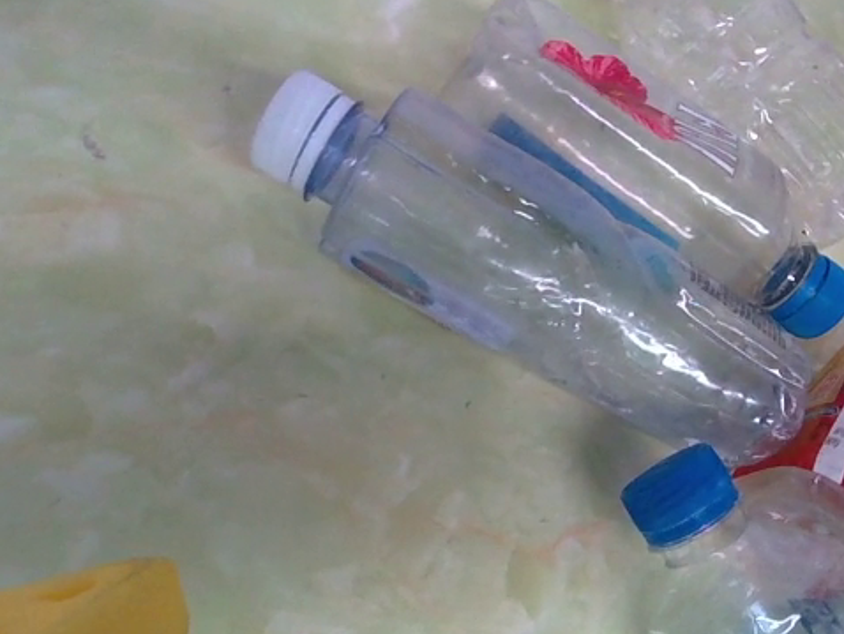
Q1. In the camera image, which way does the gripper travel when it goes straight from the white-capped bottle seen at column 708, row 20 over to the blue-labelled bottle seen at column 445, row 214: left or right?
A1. Left.

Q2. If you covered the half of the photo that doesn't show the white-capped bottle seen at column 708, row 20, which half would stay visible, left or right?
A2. Right.

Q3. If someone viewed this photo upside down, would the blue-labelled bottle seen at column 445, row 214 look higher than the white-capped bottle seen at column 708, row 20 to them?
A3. Yes.

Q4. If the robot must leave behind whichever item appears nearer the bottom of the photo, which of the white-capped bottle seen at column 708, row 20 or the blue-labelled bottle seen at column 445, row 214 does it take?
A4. The white-capped bottle.

